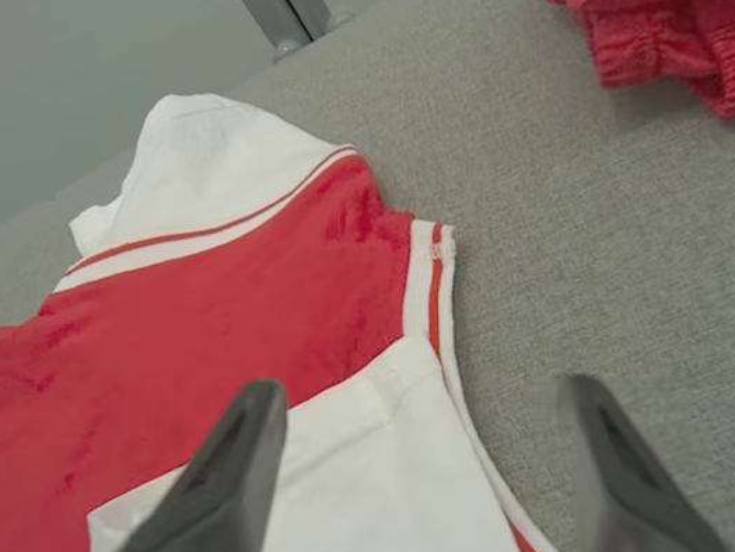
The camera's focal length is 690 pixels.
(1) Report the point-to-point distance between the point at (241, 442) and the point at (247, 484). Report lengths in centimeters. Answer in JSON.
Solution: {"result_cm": 0.7}
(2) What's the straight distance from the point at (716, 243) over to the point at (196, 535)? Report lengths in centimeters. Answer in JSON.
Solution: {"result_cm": 17.2}
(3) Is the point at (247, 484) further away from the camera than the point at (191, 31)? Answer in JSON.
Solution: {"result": false}
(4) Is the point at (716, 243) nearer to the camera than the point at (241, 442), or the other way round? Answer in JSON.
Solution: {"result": "point at (241, 442)"}
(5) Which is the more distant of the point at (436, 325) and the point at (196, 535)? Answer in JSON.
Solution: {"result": "point at (436, 325)"}
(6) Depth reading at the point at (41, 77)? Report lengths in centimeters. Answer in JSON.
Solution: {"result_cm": 78.7}
